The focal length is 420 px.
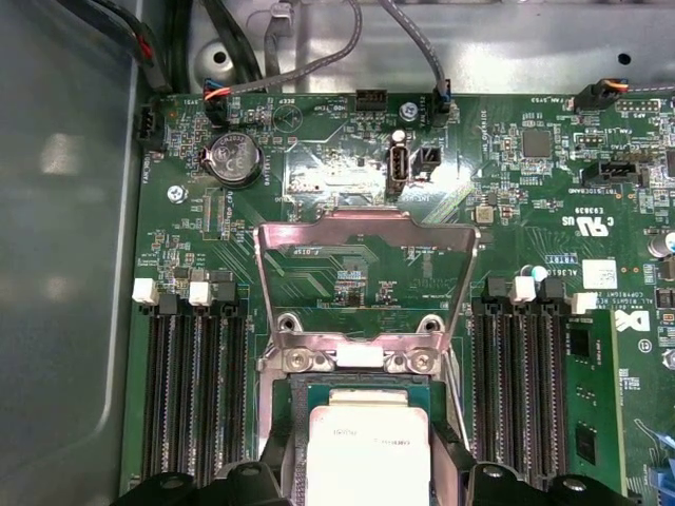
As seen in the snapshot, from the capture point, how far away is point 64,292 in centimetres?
13.1

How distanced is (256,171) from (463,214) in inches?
3.33

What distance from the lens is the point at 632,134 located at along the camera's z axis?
0.557 ft

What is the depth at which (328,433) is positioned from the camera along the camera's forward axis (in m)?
0.15

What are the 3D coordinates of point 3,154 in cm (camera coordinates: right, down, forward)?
(-8.7, -2.7, 10.7)

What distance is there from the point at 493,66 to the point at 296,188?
10.7 centimetres

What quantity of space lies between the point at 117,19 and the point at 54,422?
0.437 ft

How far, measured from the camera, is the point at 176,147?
173 millimetres

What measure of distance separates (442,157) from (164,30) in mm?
140

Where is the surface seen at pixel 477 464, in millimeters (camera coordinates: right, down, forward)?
(35, 52, 105)

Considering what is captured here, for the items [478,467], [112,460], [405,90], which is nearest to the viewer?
[478,467]

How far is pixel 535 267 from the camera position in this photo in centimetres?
16.2

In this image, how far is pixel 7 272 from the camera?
0.11 meters

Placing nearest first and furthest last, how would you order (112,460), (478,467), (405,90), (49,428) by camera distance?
(478,467) → (49,428) → (112,460) → (405,90)

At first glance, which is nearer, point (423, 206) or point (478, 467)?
point (478, 467)

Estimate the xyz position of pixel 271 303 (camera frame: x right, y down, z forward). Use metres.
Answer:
(-0.025, 0.017, 0.159)

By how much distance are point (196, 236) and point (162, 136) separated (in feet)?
0.15

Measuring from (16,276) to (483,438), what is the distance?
16.0cm

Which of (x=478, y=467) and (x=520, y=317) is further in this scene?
(x=520, y=317)

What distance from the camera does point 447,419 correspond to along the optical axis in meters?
0.16

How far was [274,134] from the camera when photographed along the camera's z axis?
0.567 ft

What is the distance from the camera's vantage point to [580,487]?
92mm

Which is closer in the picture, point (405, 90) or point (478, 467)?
point (478, 467)
